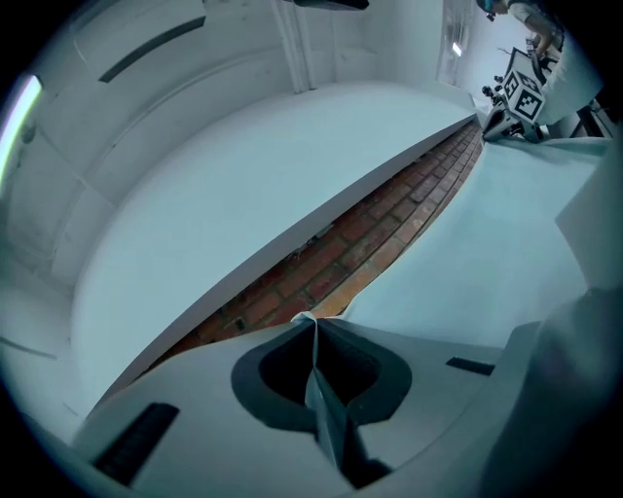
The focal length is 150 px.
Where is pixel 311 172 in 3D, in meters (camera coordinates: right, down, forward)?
(-0.002, -0.205, 0.369)

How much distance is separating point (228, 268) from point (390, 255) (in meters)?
0.407

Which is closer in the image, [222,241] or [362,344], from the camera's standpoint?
[362,344]

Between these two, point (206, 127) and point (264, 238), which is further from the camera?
point (206, 127)

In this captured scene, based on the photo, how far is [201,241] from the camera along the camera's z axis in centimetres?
31.7

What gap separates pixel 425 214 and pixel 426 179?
0.699 ft

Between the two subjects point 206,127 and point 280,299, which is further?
point 206,127

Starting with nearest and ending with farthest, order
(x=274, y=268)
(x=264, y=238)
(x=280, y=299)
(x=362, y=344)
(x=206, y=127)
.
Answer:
(x=362, y=344), (x=264, y=238), (x=280, y=299), (x=274, y=268), (x=206, y=127)

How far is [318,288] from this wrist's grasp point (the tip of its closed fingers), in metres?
0.267

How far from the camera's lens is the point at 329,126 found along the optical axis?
1.664 ft

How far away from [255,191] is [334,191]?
0.209 metres

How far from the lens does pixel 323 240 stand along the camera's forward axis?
1.416ft

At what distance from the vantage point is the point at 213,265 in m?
0.281

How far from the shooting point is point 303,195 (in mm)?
333

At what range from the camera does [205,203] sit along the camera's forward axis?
383 millimetres

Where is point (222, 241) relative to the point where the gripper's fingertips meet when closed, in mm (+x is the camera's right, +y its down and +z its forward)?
(-215, -69, 195)

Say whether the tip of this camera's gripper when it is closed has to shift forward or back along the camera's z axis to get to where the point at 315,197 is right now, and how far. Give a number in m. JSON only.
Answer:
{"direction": "forward", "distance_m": 0.215}

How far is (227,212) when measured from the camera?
13.63 inches

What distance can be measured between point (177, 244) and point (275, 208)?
1.008 feet

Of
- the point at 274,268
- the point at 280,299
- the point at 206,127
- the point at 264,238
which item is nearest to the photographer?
the point at 264,238

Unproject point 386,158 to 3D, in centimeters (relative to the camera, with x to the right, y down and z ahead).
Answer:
(22.0, -26.9, 36.8)

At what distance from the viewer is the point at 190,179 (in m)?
0.495

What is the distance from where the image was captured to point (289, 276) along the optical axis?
1.300 ft

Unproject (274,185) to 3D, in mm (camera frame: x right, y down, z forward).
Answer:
(-103, -169, 366)

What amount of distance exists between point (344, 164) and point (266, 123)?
64.9 centimetres

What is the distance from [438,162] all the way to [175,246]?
1129mm

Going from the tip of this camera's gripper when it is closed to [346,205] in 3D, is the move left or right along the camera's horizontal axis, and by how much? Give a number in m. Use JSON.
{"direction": "right", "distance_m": 0.084}
